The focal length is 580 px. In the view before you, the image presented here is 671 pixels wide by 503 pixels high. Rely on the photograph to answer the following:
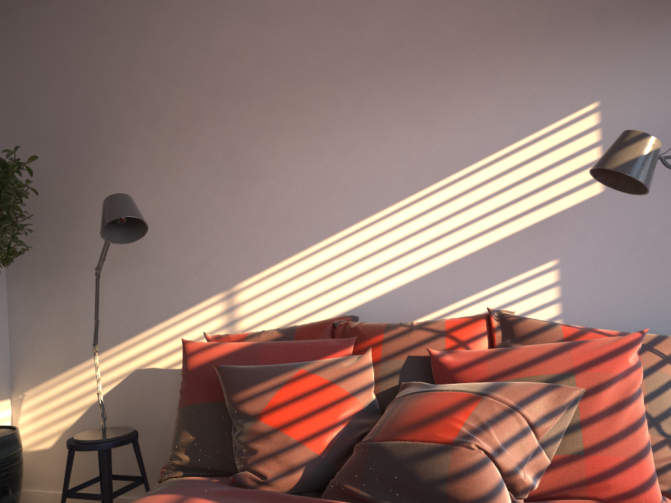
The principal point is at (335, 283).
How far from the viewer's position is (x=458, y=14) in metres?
2.59

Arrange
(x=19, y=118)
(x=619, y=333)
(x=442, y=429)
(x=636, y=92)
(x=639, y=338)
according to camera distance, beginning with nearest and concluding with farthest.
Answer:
(x=442, y=429) < (x=639, y=338) < (x=619, y=333) < (x=636, y=92) < (x=19, y=118)

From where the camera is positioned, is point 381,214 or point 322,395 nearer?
point 322,395

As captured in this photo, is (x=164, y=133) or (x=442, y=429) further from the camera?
(x=164, y=133)

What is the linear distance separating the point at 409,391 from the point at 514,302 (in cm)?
83

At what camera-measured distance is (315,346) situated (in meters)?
2.36

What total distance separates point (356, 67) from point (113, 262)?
1680mm

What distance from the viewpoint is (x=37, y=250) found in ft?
11.1

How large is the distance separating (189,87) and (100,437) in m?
1.83

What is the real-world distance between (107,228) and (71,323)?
3.51 ft

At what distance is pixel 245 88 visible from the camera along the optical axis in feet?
9.66

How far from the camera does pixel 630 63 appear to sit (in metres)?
2.37

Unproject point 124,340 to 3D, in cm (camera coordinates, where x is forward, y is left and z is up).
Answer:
(319, 116, -32)

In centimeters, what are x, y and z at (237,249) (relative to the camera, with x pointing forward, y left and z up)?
(296, 50, 17)

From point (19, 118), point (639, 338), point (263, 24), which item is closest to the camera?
point (639, 338)

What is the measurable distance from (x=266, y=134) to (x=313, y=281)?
0.78 metres

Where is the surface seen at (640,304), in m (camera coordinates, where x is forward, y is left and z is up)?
(2.36, -1.24, -0.08)

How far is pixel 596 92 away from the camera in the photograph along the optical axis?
2.41 meters

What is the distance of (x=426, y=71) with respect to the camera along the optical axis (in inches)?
104

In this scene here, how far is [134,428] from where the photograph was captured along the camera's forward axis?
3171mm

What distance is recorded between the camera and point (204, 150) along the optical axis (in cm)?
302

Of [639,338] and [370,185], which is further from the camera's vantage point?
[370,185]

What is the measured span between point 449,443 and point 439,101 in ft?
5.42
